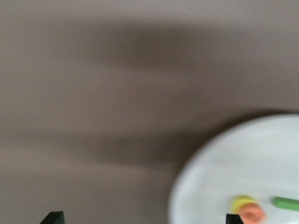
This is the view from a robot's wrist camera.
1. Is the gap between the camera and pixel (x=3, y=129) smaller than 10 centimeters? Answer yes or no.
No.
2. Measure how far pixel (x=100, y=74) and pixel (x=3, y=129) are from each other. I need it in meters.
Roughly 0.110 meters in a straight line.
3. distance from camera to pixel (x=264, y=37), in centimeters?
Close to 21.4 centimeters.
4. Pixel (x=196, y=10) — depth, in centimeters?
21.2 centimeters, roughly.
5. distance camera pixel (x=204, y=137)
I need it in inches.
Estimated at 9.8 inches.
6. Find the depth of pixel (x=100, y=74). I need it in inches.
I'd say 9.3 inches.
